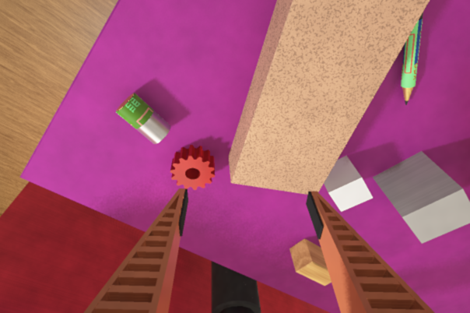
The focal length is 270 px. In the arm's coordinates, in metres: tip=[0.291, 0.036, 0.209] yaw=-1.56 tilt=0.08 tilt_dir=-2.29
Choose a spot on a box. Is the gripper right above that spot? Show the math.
Box: pixel (320, 67)
Spot straight below the gripper: (227, 68)
Error right in the image ≈ 0.072 m
Error up in the image ≈ 0.016 m
Image right, in the arm's axes = (cos(yaw), sin(yaw)) = (cos(-1.56), sin(-1.56)) = (0.011, -1.000)
Image up, in the arm's axes = (-sin(yaw), cos(yaw)) = (1.000, 0.011)
Move = error right × image right + error up × image up = 0.072 × (0.011, -1.000) + 0.016 × (1.000, 0.011) = (0.017, -0.072) m
Target = tip + move = (0.291, 0.036) + (0.017, -0.072) = (0.308, -0.036) m
Distance to move = √(0.017² + (-0.072)²) = 0.074 m
Lined up (within 0.02 m)? 0.074 ≥ 0.02, so no
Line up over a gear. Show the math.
Gear: pixel (193, 161)
Spot straight below the gripper: (227, 68)
Error right in the image ≈ -0.036 m
Error up in the image ≈ -0.098 m
Image right, in the arm's axes = (cos(yaw), sin(yaw)) = (cos(-1.56), sin(-1.56)) = (0.011, -1.000)
Image up, in the arm's axes = (-sin(yaw), cos(yaw)) = (1.000, 0.011)
Move = error right × image right + error up × image up = -0.036 × (0.011, -1.000) + (-0.098) × (1.000, 0.011) = (-0.098, 0.035) m
Target = tip + move = (0.291, 0.036) + (-0.098, 0.035) = (0.193, 0.071) m
Distance to move = √((-0.098)² + 0.035²) = 0.104 m
Lined up to begin with (within 0.02 m)? 0.104 ≥ 0.02, so no
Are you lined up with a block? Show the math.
Block: pixel (310, 262)
Spot straight below the gripper: (227, 68)
Error right in the image ≈ 0.118 m
Error up in the image ≈ -0.268 m
Image right, in the arm's axes = (cos(yaw), sin(yaw)) = (cos(-1.56), sin(-1.56)) = (0.011, -1.000)
Image up, in the arm's axes = (-sin(yaw), cos(yaw)) = (1.000, 0.011)
Move = error right × image right + error up × image up = 0.118 × (0.011, -1.000) + (-0.268) × (1.000, 0.011) = (-0.267, -0.121) m
Target = tip + move = (0.291, 0.036) + (-0.267, -0.121) = (0.024, -0.085) m
Distance to move = √((-0.267)² + (-0.121)²) = 0.293 m
Lined up (within 0.02 m)? 0.293 ≥ 0.02, so no
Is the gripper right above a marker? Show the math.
Marker: pixel (411, 60)
Spot straight below the gripper: (227, 68)
Error right in the image ≈ 0.172 m
Error up in the image ≈ 0.010 m
Image right, in the arm's axes = (cos(yaw), sin(yaw)) = (cos(-1.56), sin(-1.56)) = (0.011, -1.000)
Image up, in the arm's axes = (-sin(yaw), cos(yaw)) = (1.000, 0.011)
Move = error right × image right + error up × image up = 0.172 × (0.011, -1.000) + 0.010 × (1.000, 0.011) = (0.012, -0.172) m
Target = tip + move = (0.291, 0.036) + (0.012, -0.172) = (0.303, -0.136) m
Distance to move = √(0.012² + (-0.172)²) = 0.172 m
Lined up (within 0.02 m)? 0.172 ≥ 0.02, so no
